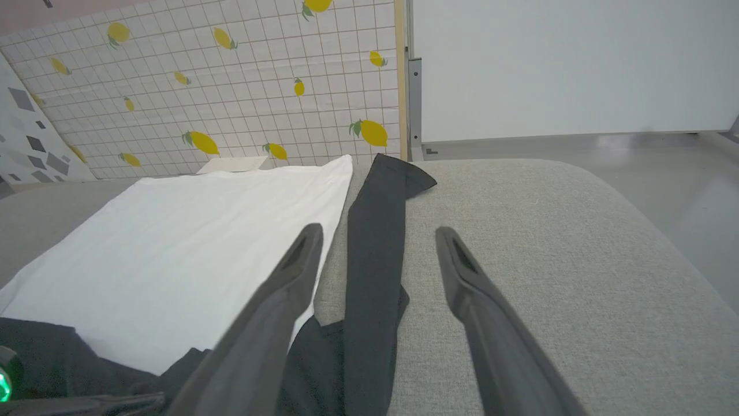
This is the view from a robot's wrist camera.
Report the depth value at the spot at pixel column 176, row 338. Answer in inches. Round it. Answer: 9
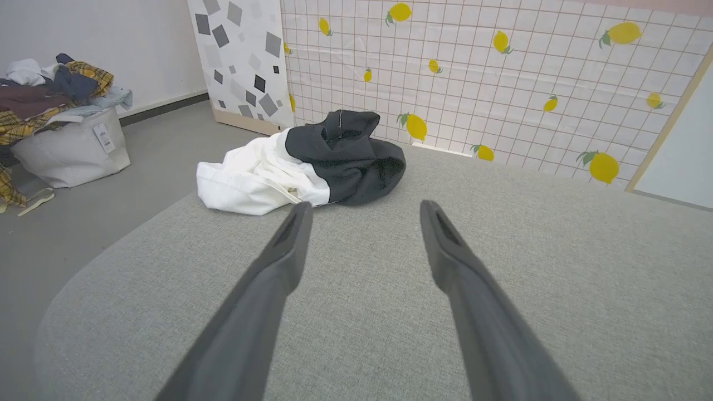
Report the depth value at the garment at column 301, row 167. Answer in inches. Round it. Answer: 14
